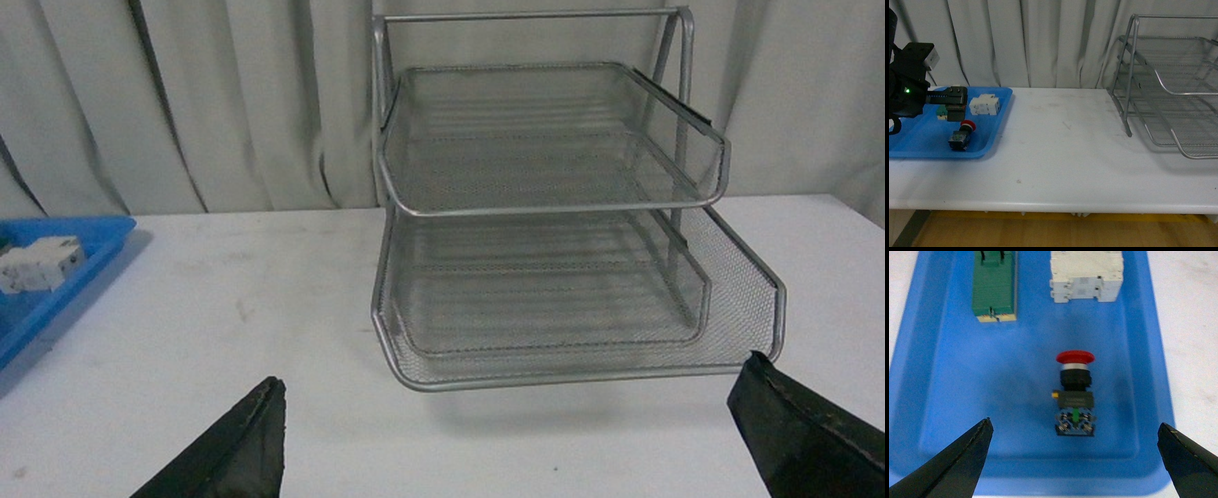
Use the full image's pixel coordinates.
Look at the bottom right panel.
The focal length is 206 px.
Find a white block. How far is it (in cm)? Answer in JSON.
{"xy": [1086, 274], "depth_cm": 20.5}
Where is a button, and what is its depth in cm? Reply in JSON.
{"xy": [1075, 393], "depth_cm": 17.7}
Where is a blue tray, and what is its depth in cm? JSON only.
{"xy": [950, 404], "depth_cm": 21.2}
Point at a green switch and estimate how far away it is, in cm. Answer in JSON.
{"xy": [995, 289], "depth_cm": 21.3}
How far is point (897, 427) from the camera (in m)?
0.183
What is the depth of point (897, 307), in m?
0.251
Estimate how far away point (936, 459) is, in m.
0.070
